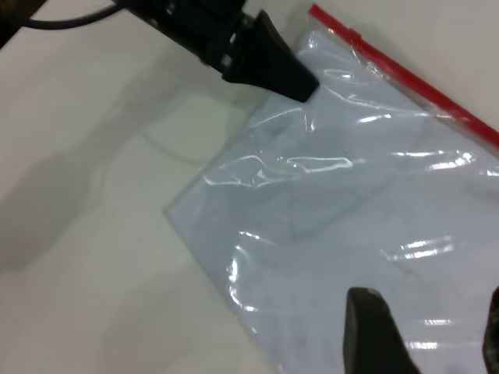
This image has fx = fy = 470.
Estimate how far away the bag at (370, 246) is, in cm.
37.7
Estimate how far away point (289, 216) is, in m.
0.39
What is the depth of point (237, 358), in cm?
35.8
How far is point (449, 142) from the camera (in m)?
0.36
